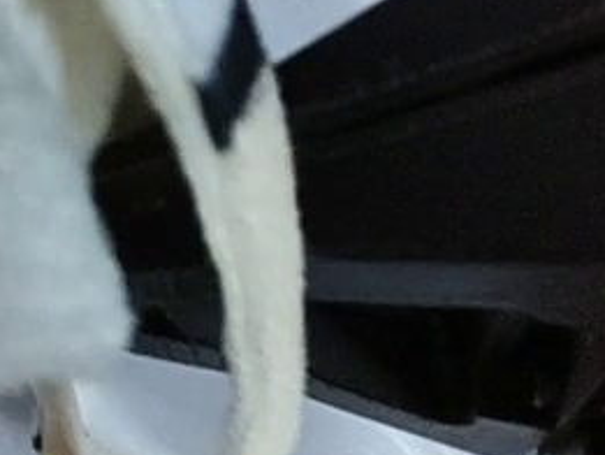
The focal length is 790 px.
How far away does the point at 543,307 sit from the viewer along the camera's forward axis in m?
0.072

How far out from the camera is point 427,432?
0.110 metres

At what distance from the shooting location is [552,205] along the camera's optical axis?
6.9 cm

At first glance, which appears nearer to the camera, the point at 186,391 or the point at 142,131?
the point at 142,131

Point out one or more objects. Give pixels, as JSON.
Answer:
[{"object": "cream tie", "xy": [242, 279]}]

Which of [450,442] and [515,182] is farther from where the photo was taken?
[450,442]

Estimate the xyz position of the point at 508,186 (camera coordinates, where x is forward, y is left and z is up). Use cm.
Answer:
(7.1, -1.9, 0.3)

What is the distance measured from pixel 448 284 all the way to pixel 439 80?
0.021 metres

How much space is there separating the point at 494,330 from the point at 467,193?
3.4 cm

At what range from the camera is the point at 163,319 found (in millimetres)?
97

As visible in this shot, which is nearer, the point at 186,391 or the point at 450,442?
the point at 450,442

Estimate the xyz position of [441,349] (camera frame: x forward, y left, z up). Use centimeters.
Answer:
(10.7, -1.9, -1.7)

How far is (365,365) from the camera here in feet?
0.347

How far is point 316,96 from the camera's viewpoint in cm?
8.2

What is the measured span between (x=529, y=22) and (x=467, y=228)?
23mm

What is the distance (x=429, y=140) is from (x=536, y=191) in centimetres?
1.2

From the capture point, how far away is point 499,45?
0.252 ft

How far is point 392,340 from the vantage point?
10.8 centimetres
